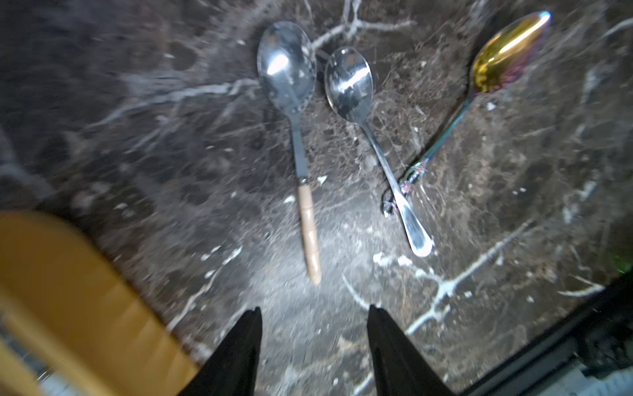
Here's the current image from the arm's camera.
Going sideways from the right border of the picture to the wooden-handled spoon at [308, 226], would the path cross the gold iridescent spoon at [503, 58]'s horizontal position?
yes
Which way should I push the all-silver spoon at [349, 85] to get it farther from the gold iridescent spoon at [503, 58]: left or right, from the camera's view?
left
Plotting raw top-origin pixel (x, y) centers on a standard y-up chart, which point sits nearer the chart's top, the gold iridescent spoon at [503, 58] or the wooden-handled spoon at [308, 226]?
the wooden-handled spoon
